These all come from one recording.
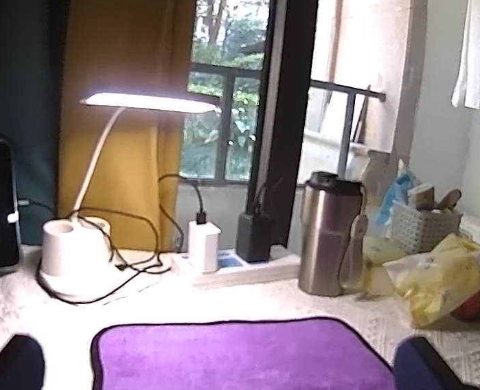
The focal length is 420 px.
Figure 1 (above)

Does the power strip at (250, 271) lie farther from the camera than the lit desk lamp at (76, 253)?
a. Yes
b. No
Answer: a
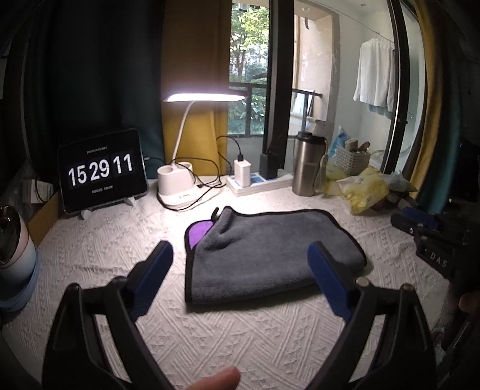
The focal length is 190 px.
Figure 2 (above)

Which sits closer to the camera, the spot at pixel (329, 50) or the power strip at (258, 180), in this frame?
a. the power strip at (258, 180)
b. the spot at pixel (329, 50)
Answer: a
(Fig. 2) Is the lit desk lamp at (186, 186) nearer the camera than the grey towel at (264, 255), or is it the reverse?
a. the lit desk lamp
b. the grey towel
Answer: b
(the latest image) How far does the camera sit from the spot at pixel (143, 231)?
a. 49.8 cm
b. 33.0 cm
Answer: b
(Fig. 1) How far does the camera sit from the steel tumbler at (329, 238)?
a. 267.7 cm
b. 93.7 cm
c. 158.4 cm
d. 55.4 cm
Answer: d
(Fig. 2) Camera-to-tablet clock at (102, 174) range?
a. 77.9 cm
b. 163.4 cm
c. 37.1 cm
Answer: c
